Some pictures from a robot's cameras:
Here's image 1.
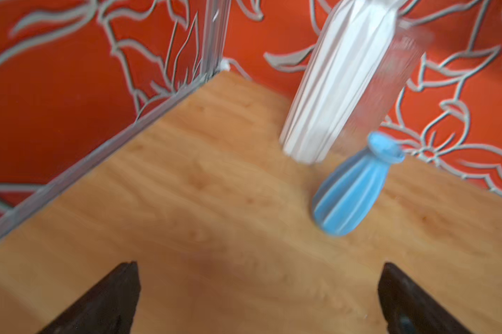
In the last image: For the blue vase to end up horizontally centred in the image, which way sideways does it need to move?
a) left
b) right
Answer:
a
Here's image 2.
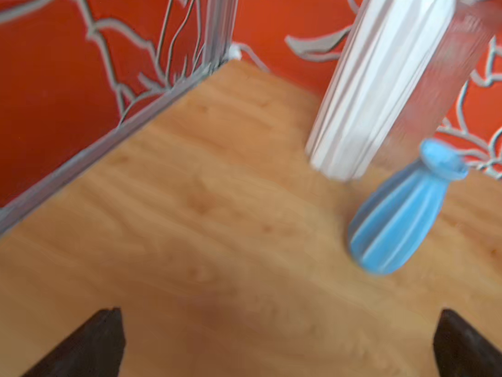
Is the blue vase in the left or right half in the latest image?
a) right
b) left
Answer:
a
